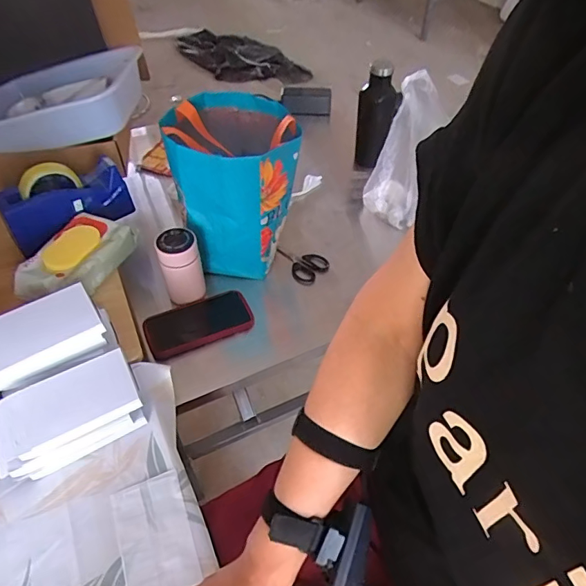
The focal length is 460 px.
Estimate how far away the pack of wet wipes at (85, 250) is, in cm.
73.4
